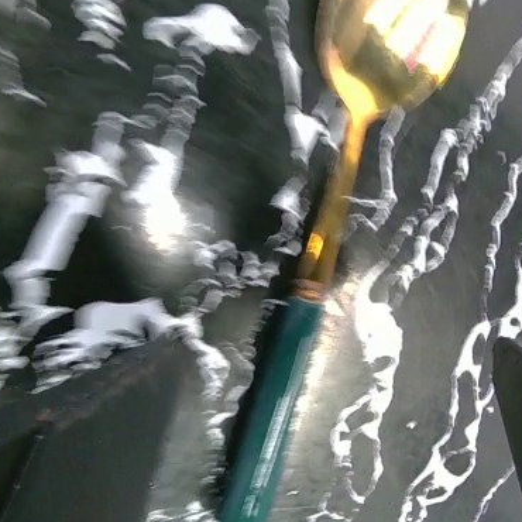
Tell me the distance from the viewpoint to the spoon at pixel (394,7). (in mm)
137 mm.

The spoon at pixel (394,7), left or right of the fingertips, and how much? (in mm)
Right by 15 mm.

